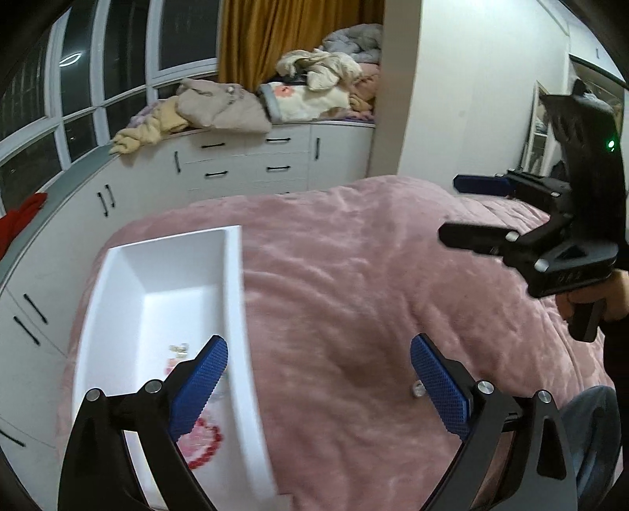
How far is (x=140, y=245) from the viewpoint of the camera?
23.9cm

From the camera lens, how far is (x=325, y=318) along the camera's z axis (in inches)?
12.26

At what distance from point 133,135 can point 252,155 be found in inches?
28.72

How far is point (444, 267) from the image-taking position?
0.350m

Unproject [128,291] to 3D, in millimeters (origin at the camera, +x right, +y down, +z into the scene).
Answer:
(-249, 26, 248)

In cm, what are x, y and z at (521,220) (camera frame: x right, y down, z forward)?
(70.9, -17.6, 59.9)

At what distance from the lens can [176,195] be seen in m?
1.222

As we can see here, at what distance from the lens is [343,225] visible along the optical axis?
0.427m

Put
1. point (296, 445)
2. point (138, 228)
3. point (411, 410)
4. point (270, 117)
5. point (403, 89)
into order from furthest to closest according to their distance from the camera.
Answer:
point (270, 117) → point (403, 89) → point (138, 228) → point (411, 410) → point (296, 445)

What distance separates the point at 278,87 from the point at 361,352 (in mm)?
1272

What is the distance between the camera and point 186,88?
0.929m

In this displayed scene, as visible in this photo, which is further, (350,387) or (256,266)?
(256,266)

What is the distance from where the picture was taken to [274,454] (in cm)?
18.9

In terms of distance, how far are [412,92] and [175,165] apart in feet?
4.151

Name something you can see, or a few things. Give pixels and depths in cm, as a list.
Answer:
- white rectangular box (166,282): 29.4 cm
- pink bed cover (354,276): 35.9 cm

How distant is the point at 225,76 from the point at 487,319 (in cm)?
187.9

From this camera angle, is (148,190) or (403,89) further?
(148,190)

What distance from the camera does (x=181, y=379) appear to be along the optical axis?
75 millimetres
